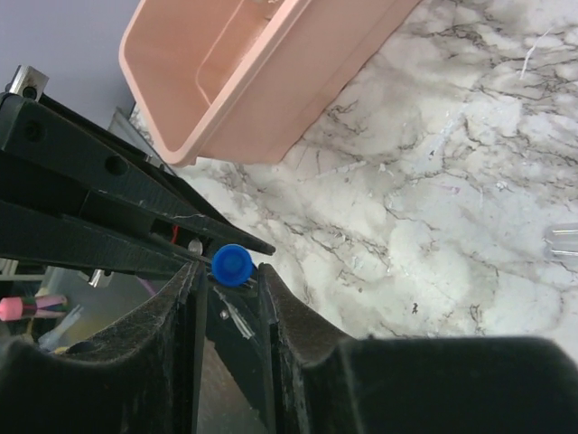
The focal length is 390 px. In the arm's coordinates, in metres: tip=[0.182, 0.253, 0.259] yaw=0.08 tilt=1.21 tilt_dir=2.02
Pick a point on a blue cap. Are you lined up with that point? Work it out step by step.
Blue cap: at (230, 262)
Where the gripper would land, going straight down: (445, 280)
Offset right in the picture: about 0.018 m, after correcting for the viewing angle (in raw pixels, the point is left of the landing spot)
Offset up in the picture: about 0.001 m
Picture right, in the arm's axes = (cos(yaw), sin(yaw)) = (cos(0.08), sin(0.08)) = (0.997, 0.080)
Picture up, in the arm's axes = (-sin(yaw), cos(yaw)) = (-0.080, 0.997)
Move = offset right * picture right + offset up * picture up = 0.018 * (0.997, 0.080) + 0.001 * (-0.080, 0.997) = (0.018, 0.002) m
Goal = tip + move = (0.182, 0.253) + (0.018, 0.002) = (0.200, 0.255) m
Length of the move = sqrt(0.018^2 + 0.002^2) = 0.018 m
Lined up (within 0.02 m)? 0.018 < 0.02, so yes
